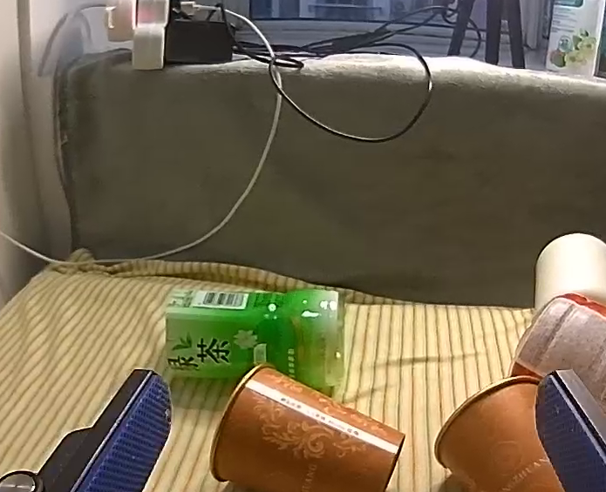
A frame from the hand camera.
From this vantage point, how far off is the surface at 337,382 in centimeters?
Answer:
about 34.3 centimetres
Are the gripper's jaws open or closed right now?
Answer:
The gripper is open, with its two jaws spread wide apart.
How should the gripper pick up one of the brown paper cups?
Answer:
Gently around the sides, without crushing it.
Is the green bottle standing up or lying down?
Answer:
The green bottle is lying on its side.
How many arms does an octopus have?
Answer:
An octopus has eight arms.
